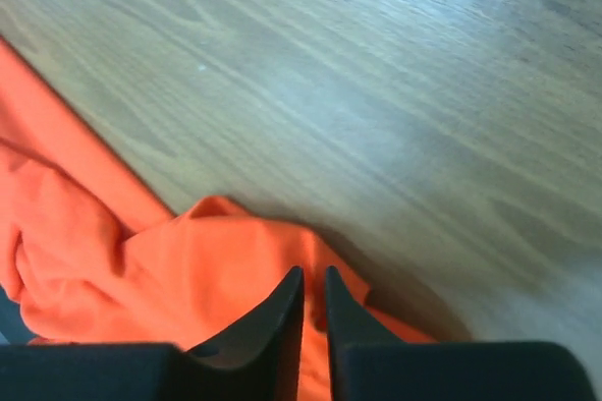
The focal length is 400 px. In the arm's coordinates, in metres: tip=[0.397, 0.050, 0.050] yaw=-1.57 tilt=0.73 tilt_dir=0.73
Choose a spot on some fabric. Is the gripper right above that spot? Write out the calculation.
Fabric: pixel (100, 265)
Going straight down, the gripper lands at: (351, 246)
Error right in the image: about -0.156 m
Error up in the image: about -0.035 m
Image right, in the arm's axes = (cos(yaw), sin(yaw)) = (cos(-1.57), sin(-1.57)) = (0.001, -1.000)
Image up, in the arm's axes = (-sin(yaw), cos(yaw)) = (1.000, 0.001)
Move = error right * image right + error up * image up = -0.156 * (0.001, -1.000) + (-0.035) * (1.000, 0.001) = (-0.035, 0.156) m
Goal = tip + move = (0.397, 0.050) + (-0.035, 0.156) = (0.362, 0.206) m
Distance to move = sqrt((-0.035)^2 + 0.156^2) = 0.160 m
Lined up (within 0.02 m)? 0.160 >= 0.02, so no
